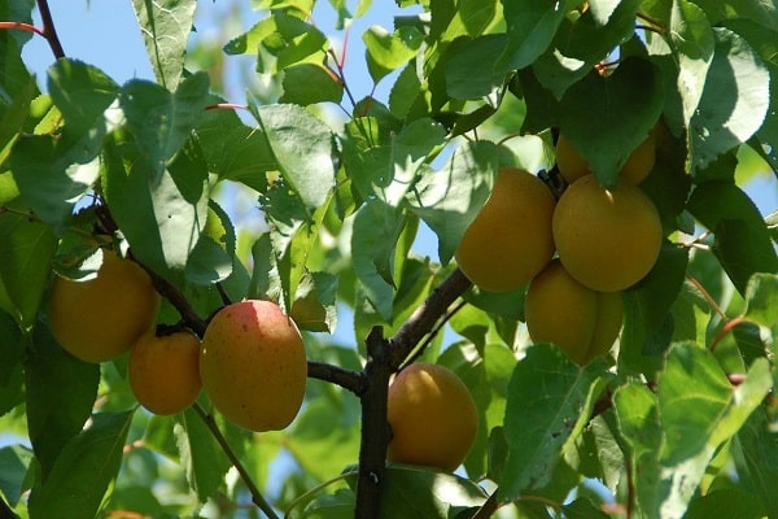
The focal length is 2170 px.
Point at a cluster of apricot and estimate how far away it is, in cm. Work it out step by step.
Position in the image: (179, 360)
Edge pixels: (52, 300), (304, 391)
Span in pixels = √((304 - 52)² + (391 - 300)²) = 268 px
Actual span ≈ 10.7 cm
Distance = focal length · actual span / span in pixels = 2170 · 10.7 / 268 = 86.6 cm
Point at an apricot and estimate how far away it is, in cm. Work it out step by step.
Position in the image: (254, 365)
Edge pixels: (240, 302), (267, 430)
Span in pixels = √((267 - 240)² + (430 - 302)²) = 131 px
Actual span ≈ 5.1 cm
Distance = focal length · actual span / span in pixels = 2170 · 5.1 / 131 = 84.5 cm
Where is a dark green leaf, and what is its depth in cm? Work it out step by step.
Position in the image: (53, 398)
Edge pixels: (47, 480), (49, 332)
Span in pixels = √((49 - 47)² + (480 - 332)²) = 148 px
Actual span ≈ 6.3 cm
Distance = focal length · actual span / span in pixels = 2170 · 6.3 / 148 = 92.4 cm
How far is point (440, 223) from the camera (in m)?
0.790
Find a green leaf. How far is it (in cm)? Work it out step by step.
Position in the image: (545, 414)
Edge pixels: (511, 497), (567, 358)
Span in pixels = √((567 - 511)² + (497 - 358)²) = 150 px
Actual span ≈ 5.3 cm
Distance = focal length · actual span / span in pixels = 2170 · 5.3 / 150 = 76.7 cm
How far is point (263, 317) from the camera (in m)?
0.855
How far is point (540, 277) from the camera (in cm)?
87.6
